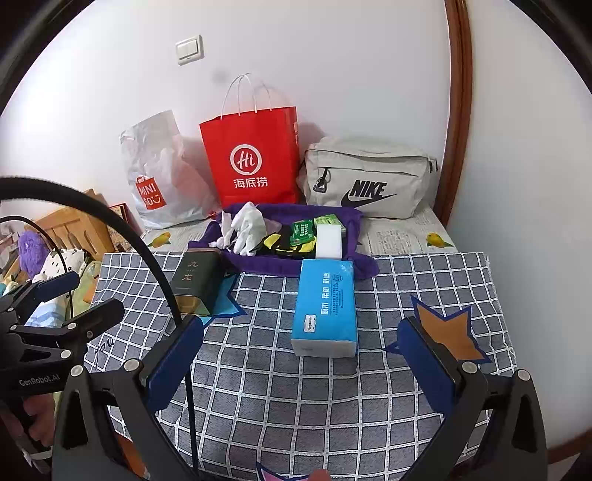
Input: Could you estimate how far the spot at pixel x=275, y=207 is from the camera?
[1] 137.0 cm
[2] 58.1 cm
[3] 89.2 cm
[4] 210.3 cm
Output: [2] 58.1 cm
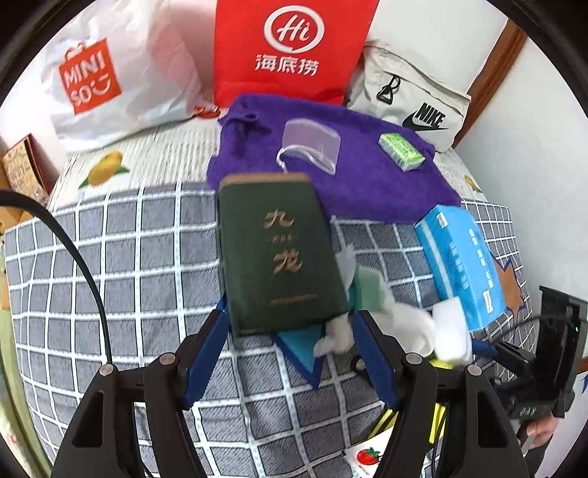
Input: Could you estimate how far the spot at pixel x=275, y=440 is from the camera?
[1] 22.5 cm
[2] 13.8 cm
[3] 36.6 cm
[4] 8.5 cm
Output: [2] 13.8 cm
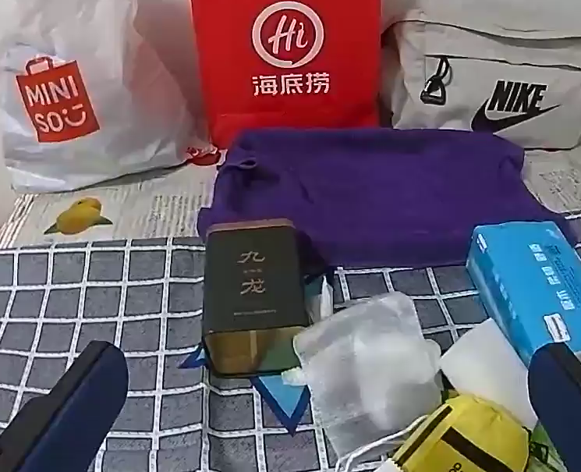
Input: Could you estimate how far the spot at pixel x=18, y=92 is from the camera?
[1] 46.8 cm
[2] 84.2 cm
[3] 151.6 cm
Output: [1] 46.8 cm
